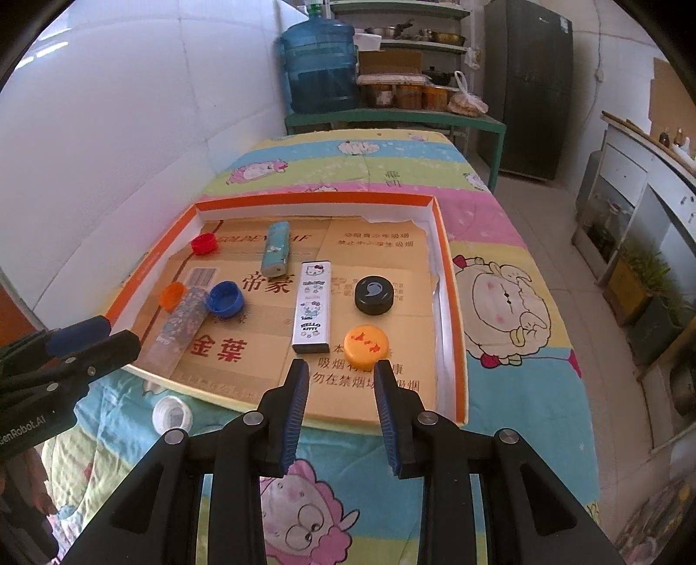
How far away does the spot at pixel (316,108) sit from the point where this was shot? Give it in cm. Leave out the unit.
79.2
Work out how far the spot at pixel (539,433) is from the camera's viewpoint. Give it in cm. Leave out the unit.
12.5
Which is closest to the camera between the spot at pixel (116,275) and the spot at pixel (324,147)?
spot at pixel (116,275)
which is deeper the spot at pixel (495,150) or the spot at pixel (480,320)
spot at pixel (495,150)
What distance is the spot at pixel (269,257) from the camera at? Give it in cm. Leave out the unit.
22.7
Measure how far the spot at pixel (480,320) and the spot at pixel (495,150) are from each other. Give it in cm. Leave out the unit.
94.4
